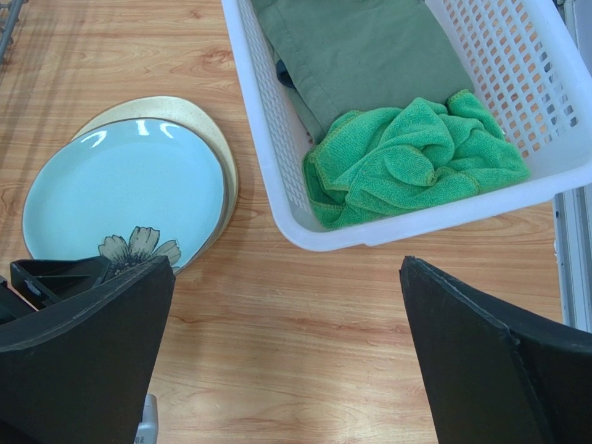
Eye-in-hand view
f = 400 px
Pick the nearer of the cream dish near (181, 113) and the point at (140, 373). point at (140, 373)
How far off is the point at (304, 23) from whoever took this picture? (Unit: mm) 411
I'm trying to figure out if the point at (298, 367) or the point at (180, 118) is closer to the camera. Which? point at (298, 367)
